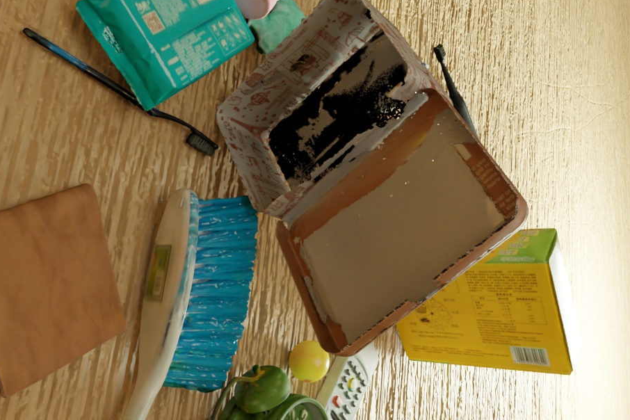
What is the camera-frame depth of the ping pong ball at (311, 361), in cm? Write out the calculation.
Edges: (309, 340), (309, 382)
Real size across the line of sight ~ 4.2 cm
Size in the image = 382 - 340 = 42 px
Focal length ~ 640 px
Distance = focal length * real size / size in the image = 640 * 4.2 / 42 = 64.0 cm
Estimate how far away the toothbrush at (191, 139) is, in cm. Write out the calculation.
Edges: (29, 28), (215, 151)
Real size across the line of sight ~ 17.5 cm
Size in the image = sqrt((215 - 29)**2 + (151 - 28)**2) = 223 px
Distance = focal length * real size / size in the image = 640 * 17.5 / 223 = 50.2 cm
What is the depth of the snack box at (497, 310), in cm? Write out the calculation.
Edges: (396, 324), (576, 324)
Real size across the line of sight ~ 21.6 cm
Size in the image = 576 - 396 = 180 px
Distance = focal length * real size / size in the image = 640 * 21.6 / 180 = 76.8 cm
